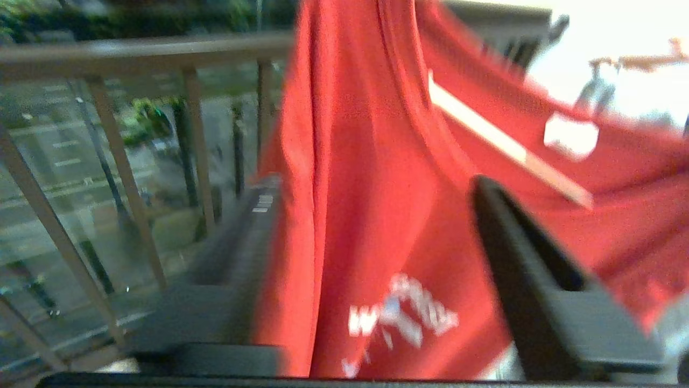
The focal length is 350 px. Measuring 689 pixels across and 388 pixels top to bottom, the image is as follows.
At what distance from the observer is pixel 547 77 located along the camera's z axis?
1088 millimetres
